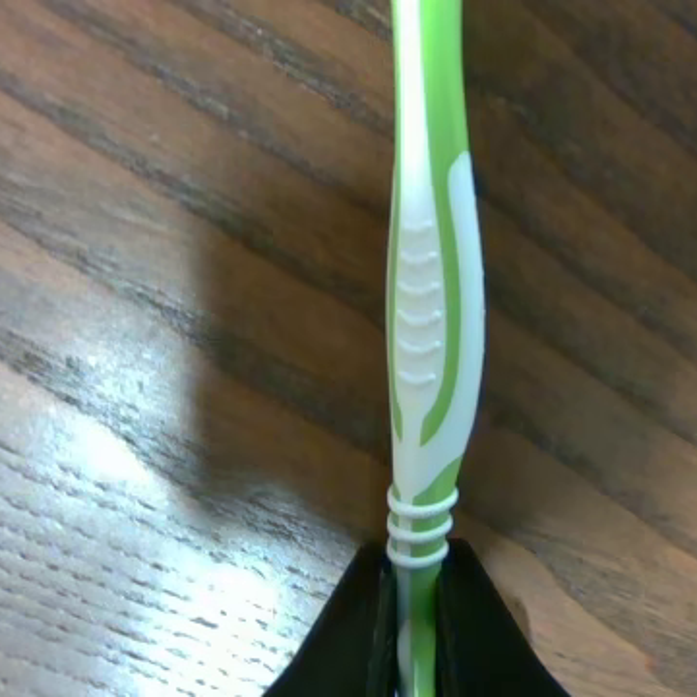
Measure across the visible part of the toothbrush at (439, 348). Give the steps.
Physical size ~ 1.3 cm
Endpoints: (388, 348), (483, 348)
Size in the image = 483 - 388 = 95 px
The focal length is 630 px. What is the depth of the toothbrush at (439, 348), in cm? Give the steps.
Depth = focal length * physical size / size in the image = 630 * 1.3 / 95 = 8.6 cm
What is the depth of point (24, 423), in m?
0.089
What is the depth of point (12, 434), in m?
0.089
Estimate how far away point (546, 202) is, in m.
0.088
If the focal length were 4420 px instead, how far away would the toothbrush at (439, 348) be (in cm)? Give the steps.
Depth = focal length * physical size / size in the image = 4420 * 1.3 / 95 = 60.5 cm
